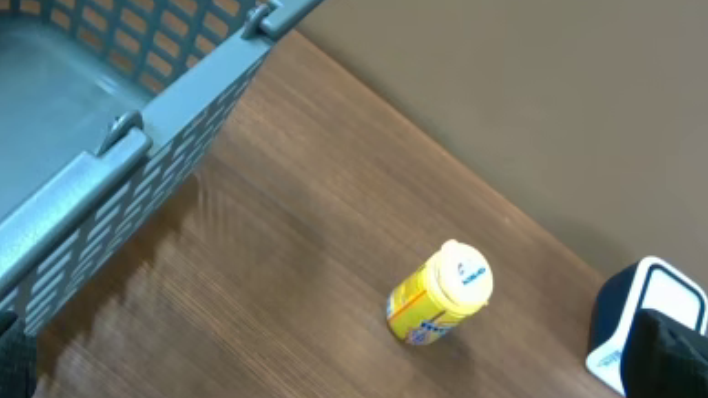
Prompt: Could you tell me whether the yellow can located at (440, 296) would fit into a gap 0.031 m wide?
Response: no

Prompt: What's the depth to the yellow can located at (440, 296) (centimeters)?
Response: ~47 cm

